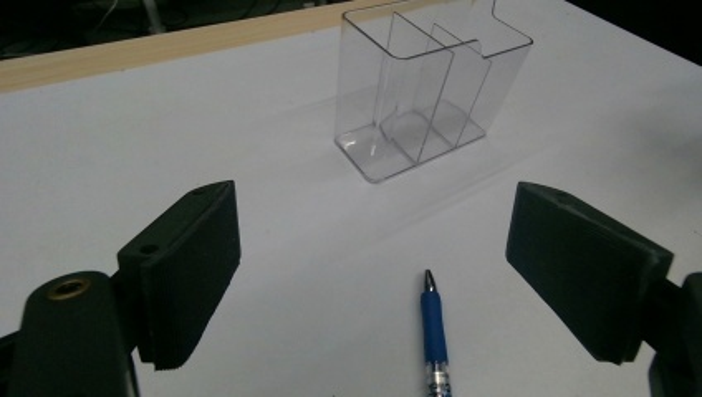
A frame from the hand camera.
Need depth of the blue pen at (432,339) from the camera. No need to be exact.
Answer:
Roughly 19cm from the viewpoint.
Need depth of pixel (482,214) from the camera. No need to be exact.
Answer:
Roughly 26cm from the viewpoint.
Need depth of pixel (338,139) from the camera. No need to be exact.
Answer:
Roughly 29cm from the viewpoint.
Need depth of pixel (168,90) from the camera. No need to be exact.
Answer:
Roughly 32cm from the viewpoint.
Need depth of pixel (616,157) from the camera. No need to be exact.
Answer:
Roughly 31cm from the viewpoint.
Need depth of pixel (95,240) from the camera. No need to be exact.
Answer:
Roughly 22cm from the viewpoint.
